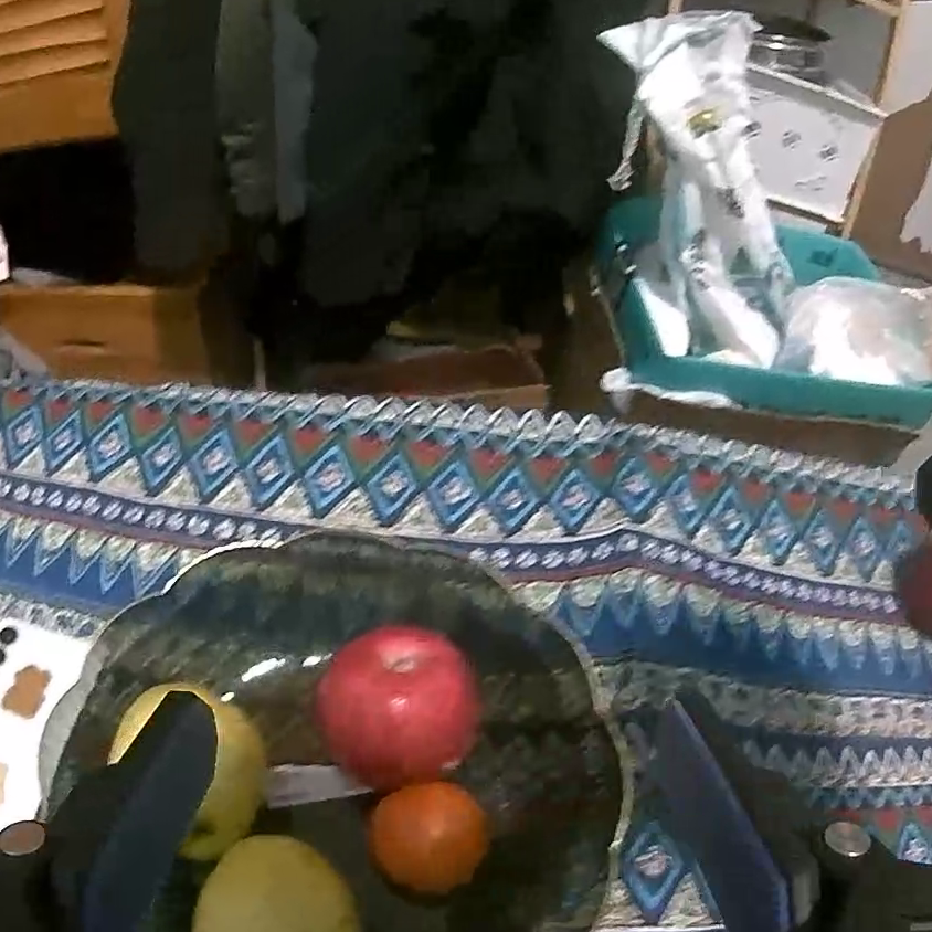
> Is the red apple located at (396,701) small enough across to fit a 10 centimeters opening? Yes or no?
yes
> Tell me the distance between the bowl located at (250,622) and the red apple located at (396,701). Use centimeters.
approx. 10.9 centimeters
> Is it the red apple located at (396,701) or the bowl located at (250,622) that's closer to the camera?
the red apple
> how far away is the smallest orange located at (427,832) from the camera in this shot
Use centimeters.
approx. 23.9 centimeters
